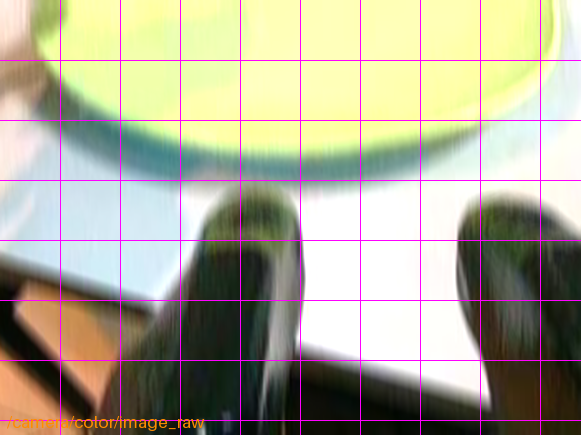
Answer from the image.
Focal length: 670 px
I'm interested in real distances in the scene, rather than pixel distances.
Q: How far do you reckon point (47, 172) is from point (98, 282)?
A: 0.057 m
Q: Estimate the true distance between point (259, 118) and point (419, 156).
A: 0.062 m
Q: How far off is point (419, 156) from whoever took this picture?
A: 0.226 m
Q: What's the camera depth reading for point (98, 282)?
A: 0.223 m
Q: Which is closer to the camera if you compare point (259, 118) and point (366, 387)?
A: point (366, 387)
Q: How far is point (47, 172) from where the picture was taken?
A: 0.255 m
